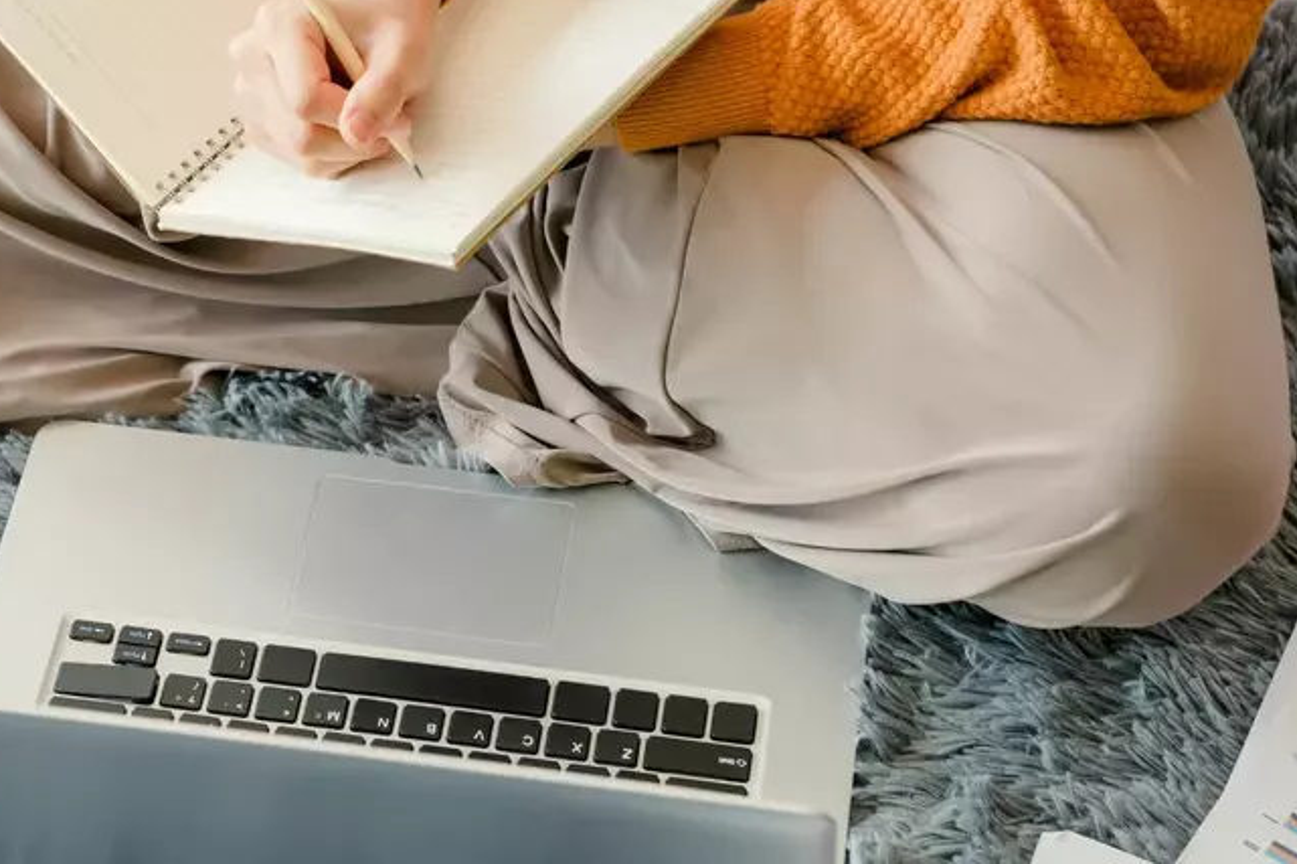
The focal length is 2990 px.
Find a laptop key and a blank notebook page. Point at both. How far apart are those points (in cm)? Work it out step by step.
Laptop key: at (431, 682), depth ≈ 117.0 cm
Blank notebook page: at (482, 108), depth ≈ 108.1 cm
Difference across the image ≈ 22.1 cm
Depth difference = 117.0 - 108.1 = 8.9 cm
Distance = √(difference across the image² + depth difference²) = √(22.1² + 8.9²) = 23.8 cm
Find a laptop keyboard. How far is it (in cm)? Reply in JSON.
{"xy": [409, 707], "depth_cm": 116.7}
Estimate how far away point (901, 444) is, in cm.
110.6
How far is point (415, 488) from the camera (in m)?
1.254
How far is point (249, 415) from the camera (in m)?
1.290
